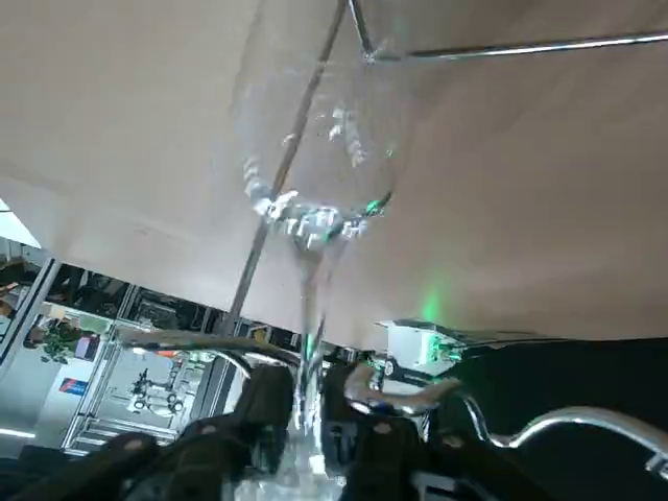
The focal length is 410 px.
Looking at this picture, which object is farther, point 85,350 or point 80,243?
point 85,350

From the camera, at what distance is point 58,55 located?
1.255ft

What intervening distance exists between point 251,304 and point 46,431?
23.003 ft

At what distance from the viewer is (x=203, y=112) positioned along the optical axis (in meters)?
0.417

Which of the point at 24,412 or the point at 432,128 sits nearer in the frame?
the point at 432,128

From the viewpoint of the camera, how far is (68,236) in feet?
3.316

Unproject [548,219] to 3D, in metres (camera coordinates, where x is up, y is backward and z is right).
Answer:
(0.040, -0.457, 0.240)

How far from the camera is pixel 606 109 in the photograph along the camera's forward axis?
29.9cm

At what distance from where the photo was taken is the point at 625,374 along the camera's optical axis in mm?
742

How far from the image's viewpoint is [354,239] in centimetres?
63.4

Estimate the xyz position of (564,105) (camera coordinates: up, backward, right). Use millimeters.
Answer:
(113, -305, 173)

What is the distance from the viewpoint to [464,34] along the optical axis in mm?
270

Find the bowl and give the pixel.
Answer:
(314, 157)

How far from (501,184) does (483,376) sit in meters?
0.760

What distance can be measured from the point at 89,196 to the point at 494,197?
67.8 centimetres

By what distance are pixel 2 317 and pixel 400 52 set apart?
205.71 inches

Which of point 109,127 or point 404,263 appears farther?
point 404,263

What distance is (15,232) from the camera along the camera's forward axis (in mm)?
1130

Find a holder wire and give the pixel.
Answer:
[501, 47]
